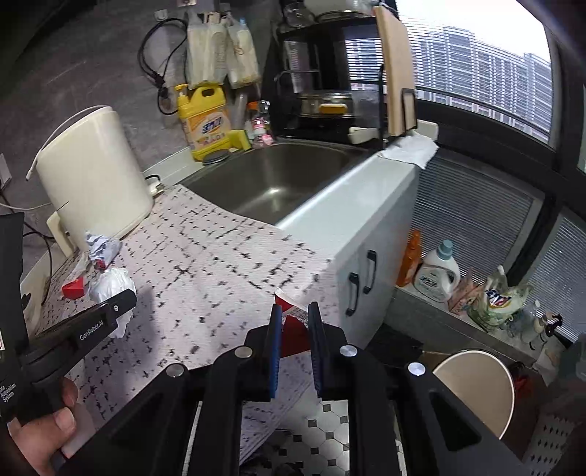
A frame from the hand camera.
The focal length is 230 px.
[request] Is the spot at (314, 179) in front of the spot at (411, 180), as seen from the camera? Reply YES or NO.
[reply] NO
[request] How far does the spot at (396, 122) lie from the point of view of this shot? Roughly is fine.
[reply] 38 cm
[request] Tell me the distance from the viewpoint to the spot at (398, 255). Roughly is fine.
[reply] 60 cm
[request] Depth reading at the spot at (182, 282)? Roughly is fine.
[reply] 25 cm
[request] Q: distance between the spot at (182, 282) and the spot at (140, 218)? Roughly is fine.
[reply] 23 cm
